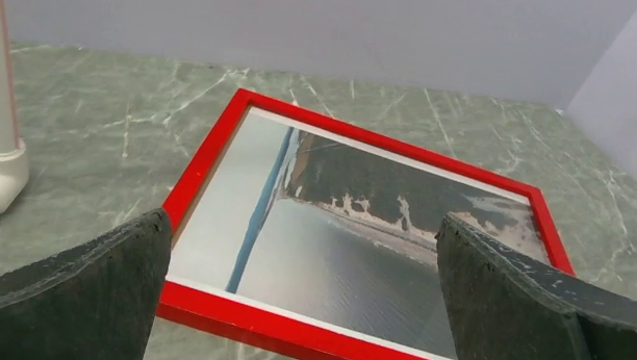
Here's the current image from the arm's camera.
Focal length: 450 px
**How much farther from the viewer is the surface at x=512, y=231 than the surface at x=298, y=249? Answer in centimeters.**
11.9cm

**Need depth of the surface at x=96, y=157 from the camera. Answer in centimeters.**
45.1cm

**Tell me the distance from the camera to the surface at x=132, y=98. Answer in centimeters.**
54.2cm

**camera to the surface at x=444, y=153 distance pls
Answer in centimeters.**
65.8cm

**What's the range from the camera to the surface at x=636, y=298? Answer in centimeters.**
53.4cm

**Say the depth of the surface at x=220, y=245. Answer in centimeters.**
40.3cm

